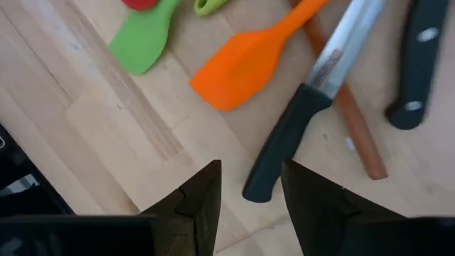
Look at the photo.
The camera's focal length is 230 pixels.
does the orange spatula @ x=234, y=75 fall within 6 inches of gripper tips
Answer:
yep
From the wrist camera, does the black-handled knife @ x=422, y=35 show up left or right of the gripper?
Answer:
right
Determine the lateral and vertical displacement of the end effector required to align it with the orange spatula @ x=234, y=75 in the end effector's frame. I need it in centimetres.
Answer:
left 0.7 and up 3.5
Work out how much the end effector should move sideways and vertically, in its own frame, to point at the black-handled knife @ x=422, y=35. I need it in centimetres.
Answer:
right 9.2 and up 6.0
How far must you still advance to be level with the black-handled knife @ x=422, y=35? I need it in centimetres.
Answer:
3.6
